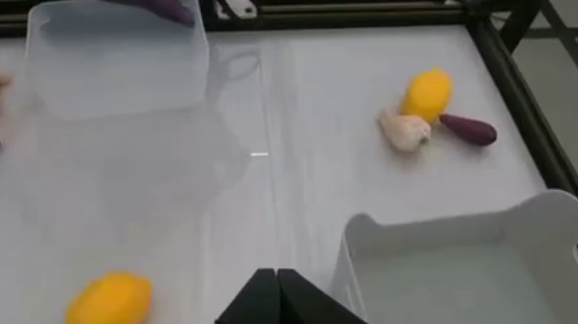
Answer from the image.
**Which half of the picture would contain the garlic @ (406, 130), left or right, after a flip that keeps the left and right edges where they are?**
Right

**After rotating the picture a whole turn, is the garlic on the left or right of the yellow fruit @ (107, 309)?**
Right

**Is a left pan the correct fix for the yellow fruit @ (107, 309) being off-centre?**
Yes

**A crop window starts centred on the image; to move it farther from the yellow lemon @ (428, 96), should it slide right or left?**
Left

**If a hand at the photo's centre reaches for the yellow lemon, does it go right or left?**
Right

